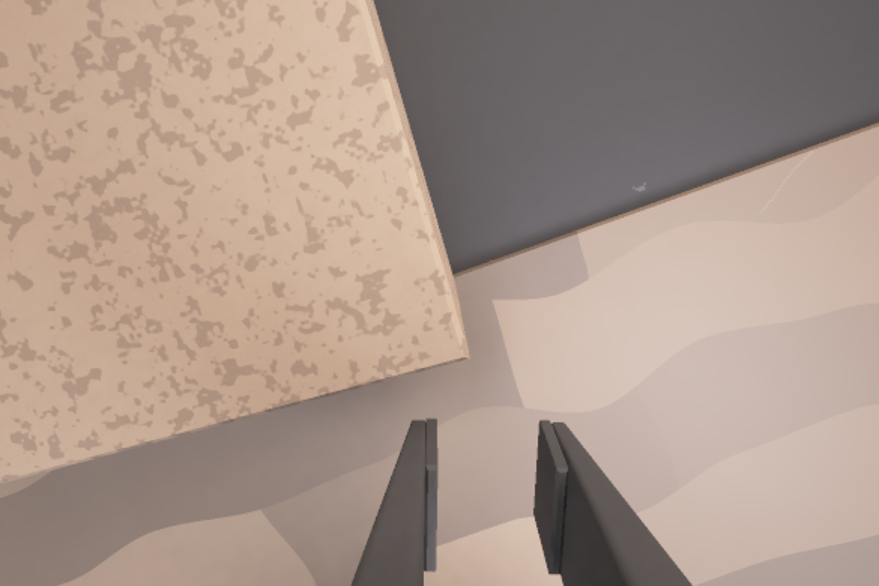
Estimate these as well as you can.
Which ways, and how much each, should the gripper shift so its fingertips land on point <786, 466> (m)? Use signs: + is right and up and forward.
[0.064, -0.014, 0.022]
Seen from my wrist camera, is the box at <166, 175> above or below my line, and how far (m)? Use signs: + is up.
0.050
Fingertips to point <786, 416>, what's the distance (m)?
0.067
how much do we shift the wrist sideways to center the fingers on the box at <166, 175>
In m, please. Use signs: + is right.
-0.042
